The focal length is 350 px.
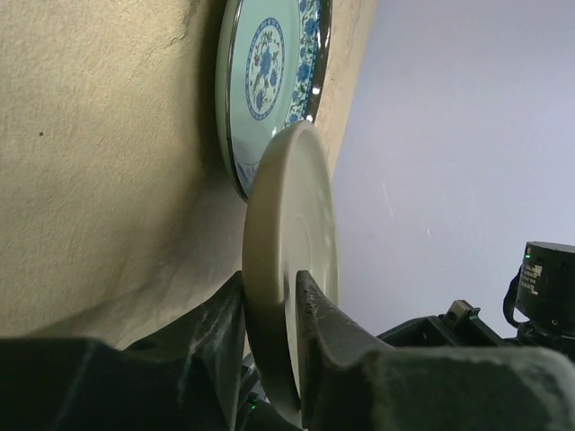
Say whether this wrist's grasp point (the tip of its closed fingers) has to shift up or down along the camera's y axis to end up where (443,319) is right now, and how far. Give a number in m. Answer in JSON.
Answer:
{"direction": "down", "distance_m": 0.042}

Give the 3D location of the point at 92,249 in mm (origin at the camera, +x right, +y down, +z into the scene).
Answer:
(-65, 10, 114)

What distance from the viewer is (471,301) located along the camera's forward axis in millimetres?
544

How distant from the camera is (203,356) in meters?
0.066

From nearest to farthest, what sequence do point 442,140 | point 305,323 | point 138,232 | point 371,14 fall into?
point 305,323
point 138,232
point 371,14
point 442,140

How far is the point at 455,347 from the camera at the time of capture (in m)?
0.033

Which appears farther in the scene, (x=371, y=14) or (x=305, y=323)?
(x=371, y=14)

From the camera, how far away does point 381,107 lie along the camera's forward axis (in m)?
0.557

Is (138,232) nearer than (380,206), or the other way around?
(138,232)

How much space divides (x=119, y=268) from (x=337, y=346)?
9.3 cm

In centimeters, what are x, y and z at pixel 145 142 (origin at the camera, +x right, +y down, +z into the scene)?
(-5.2, -2.7, 12.4)

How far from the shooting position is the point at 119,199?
120 mm

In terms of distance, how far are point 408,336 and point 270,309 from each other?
0.144 m

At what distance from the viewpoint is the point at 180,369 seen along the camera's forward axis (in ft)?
0.172

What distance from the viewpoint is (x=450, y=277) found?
1.813 ft

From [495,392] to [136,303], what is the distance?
0.470 feet

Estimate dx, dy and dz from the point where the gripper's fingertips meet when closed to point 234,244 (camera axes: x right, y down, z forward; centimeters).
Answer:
(-3.0, -0.8, 8.5)

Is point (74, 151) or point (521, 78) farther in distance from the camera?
point (521, 78)

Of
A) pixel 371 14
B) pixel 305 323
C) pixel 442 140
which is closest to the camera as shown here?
pixel 305 323

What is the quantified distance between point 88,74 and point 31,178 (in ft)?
0.104

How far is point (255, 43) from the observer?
0.176m

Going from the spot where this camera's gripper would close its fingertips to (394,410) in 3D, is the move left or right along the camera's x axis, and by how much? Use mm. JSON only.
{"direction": "right", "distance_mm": 17}

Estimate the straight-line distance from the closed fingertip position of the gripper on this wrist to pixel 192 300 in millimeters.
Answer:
70

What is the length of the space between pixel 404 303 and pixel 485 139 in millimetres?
286

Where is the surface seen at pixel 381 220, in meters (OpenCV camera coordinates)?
(0.147, 0.003, 0.575)

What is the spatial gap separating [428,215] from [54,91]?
0.546 m

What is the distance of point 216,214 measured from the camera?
19.5 cm
